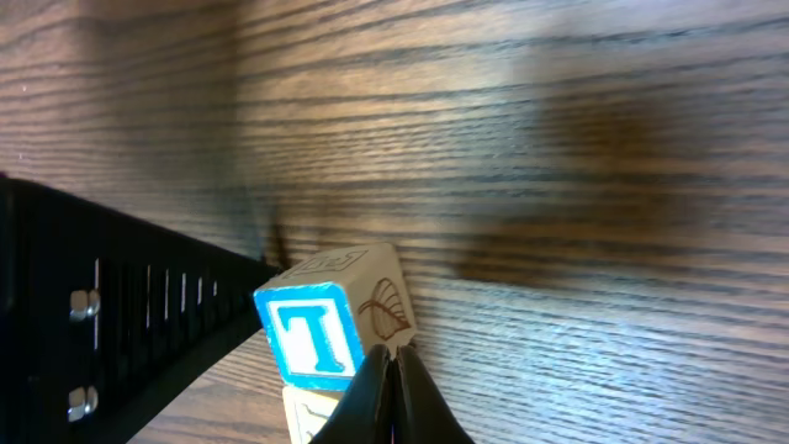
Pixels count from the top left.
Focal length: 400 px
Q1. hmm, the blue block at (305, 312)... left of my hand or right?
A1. left

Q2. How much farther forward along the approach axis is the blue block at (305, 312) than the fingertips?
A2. 1.1 centimetres

